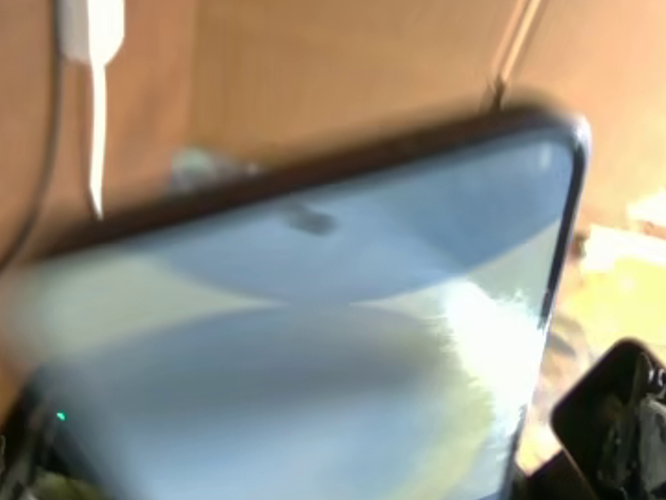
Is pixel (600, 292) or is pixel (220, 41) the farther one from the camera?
Pixel (600, 292)
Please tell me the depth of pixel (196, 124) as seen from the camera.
Around 36.3 in
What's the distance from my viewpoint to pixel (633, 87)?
Around 33.5 in
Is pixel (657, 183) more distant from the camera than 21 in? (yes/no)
Yes
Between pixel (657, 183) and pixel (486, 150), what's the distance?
Around 39.4 in
